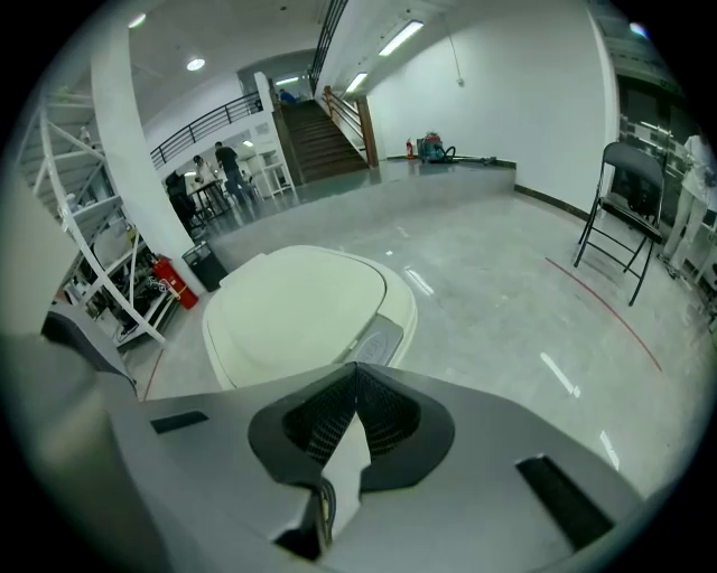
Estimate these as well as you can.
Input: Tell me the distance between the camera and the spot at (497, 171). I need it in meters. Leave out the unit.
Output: 1.397
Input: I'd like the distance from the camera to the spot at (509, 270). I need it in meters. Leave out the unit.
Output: 0.642
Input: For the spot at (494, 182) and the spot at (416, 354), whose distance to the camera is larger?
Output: spot at (494, 182)
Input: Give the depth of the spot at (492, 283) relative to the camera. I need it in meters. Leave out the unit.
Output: 0.611
